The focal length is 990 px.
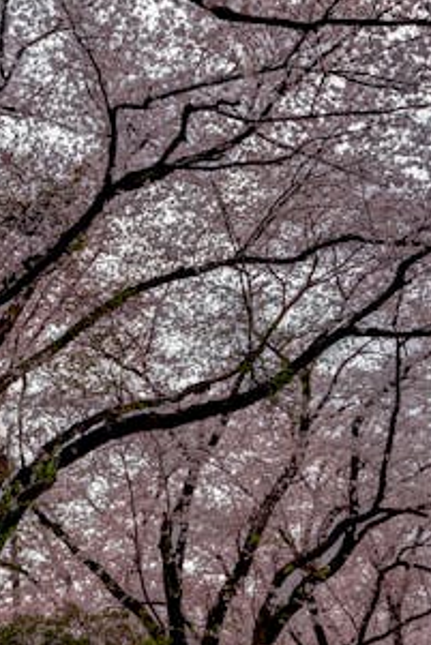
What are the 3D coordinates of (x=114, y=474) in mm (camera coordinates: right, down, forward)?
(-1609, 2368, 15912)

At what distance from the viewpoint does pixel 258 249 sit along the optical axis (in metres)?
13.2

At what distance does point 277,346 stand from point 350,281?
2.79m

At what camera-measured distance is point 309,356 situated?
34.3 feet

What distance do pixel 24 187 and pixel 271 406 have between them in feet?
15.6

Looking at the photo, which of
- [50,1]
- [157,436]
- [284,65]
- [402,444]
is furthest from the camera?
[402,444]

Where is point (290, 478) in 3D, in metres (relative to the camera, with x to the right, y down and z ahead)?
(1.02, 2.14, 14.37)

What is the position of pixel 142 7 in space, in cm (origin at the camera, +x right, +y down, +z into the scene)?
(-79, -347, 1056)

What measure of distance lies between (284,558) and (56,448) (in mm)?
8997

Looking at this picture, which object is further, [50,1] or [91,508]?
[91,508]

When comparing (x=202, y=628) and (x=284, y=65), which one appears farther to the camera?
(x=202, y=628)

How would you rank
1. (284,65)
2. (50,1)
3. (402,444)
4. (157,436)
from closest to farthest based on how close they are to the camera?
(284,65), (50,1), (157,436), (402,444)

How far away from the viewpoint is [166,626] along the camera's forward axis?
51.4 ft

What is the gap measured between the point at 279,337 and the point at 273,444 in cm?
387

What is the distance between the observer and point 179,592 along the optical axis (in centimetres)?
1469

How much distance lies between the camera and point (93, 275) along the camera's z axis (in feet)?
43.8

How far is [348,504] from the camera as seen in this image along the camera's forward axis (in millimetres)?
15691

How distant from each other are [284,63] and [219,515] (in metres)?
9.72

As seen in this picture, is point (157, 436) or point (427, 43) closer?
point (427, 43)

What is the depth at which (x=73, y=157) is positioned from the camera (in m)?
12.0

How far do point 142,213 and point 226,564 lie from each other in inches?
280

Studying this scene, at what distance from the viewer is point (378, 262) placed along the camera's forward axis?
42.8 feet

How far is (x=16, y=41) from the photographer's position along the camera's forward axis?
11196 millimetres
